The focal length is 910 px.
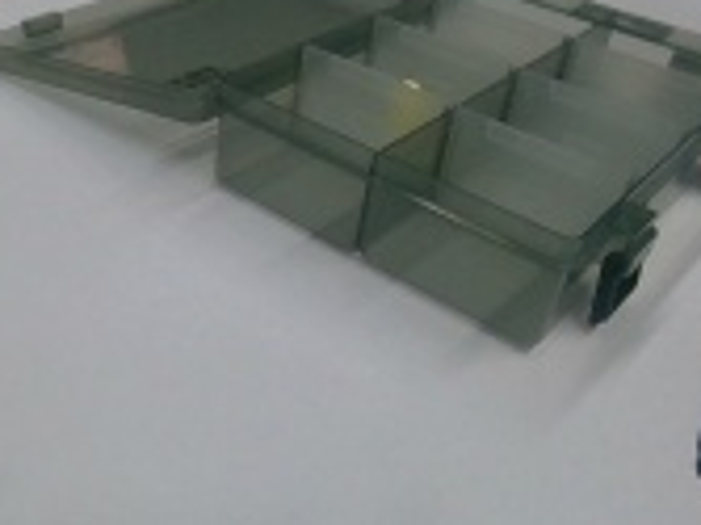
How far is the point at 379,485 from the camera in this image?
239 mm

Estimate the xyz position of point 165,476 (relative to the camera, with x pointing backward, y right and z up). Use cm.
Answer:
(-22.6, -4.7, -5.4)

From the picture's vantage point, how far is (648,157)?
0.34 m

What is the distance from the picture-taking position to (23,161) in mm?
328

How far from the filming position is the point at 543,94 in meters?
0.35

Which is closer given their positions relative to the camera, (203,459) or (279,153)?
(203,459)

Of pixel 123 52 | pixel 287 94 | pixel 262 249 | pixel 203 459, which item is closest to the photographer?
pixel 203 459

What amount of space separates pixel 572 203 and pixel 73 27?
0.25 metres

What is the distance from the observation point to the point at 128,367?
0.25 m

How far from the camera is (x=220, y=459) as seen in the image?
23.4cm

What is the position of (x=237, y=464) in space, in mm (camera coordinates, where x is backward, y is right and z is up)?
(-234, -30, -52)

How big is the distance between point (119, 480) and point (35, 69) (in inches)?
8.35

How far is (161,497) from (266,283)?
9.2 cm

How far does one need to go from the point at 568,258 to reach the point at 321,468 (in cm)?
8.9

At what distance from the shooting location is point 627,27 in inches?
16.66

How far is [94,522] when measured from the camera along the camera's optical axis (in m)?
0.21

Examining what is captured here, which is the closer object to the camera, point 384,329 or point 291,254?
point 384,329

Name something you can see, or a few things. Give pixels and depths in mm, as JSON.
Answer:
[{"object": "box", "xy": [459, 132], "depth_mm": 321}]
